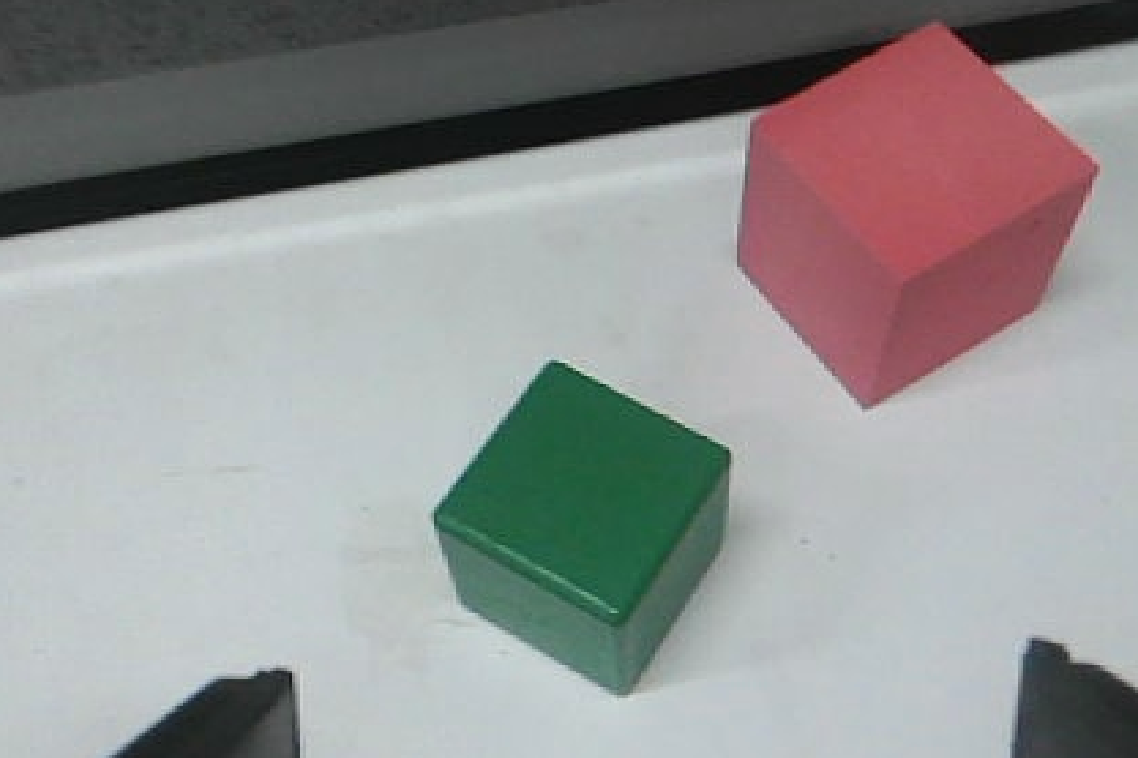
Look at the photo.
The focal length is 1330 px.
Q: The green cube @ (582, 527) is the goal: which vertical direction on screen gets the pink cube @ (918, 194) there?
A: down
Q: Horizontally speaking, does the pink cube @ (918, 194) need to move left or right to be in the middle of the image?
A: left
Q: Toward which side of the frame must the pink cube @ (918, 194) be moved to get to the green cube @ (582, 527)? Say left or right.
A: left
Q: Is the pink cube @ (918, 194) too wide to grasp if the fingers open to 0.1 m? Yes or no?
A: no
